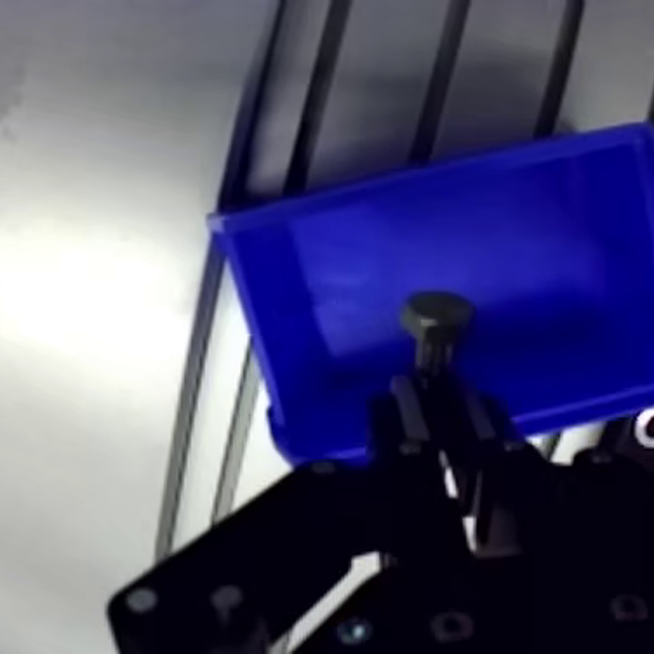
the bolt at 437,312 measured width (centimeters):
1.5
the bolt at 437,312 z distance from camera (centimeters):
16.2
sensor-to-blue bin at 526,228 distance (centimeters):
28.3
